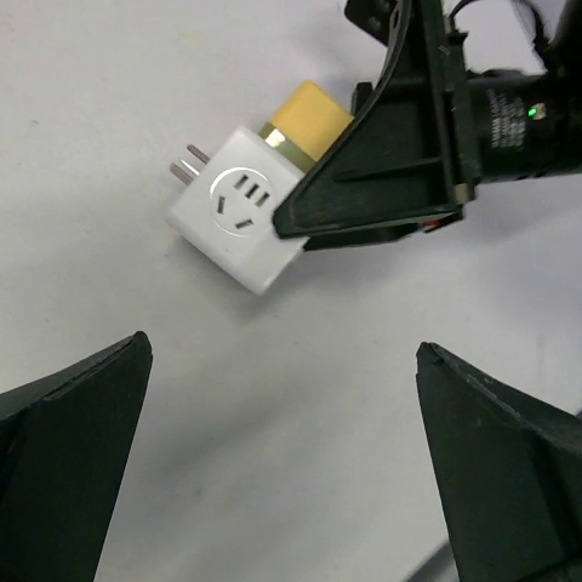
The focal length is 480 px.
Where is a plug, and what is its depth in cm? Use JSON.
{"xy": [223, 212], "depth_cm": 22.0}
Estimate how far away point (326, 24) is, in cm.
38.3
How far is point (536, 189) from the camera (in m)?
0.473
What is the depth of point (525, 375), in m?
0.389
